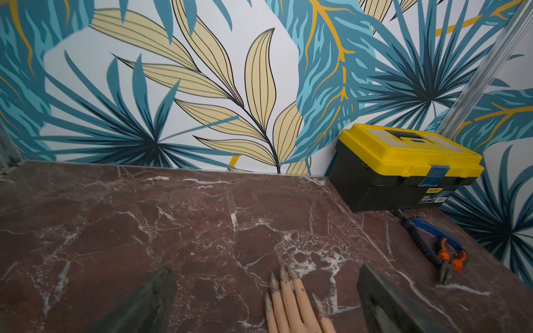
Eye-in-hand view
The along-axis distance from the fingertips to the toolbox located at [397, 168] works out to 29.9 cm.
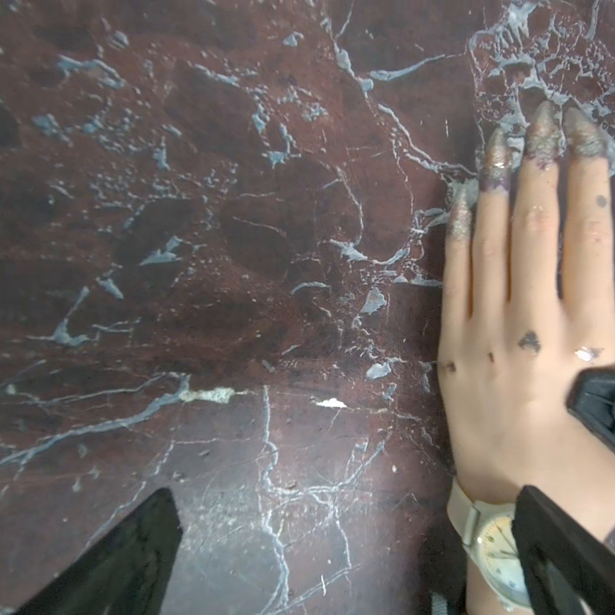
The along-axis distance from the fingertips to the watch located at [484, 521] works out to 2.9 cm.
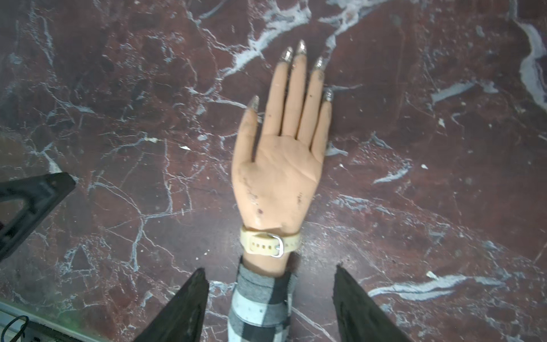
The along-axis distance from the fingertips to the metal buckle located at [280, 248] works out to 6.1 cm.
